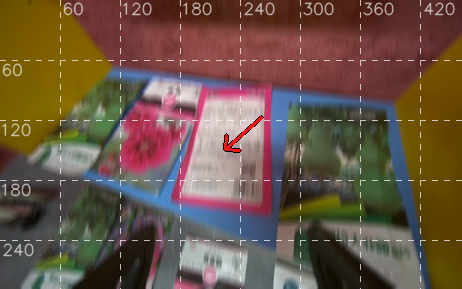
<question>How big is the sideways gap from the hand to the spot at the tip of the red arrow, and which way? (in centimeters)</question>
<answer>Left by 0.4 cm</answer>
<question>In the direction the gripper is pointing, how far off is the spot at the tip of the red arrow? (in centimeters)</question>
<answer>11.7 cm</answer>
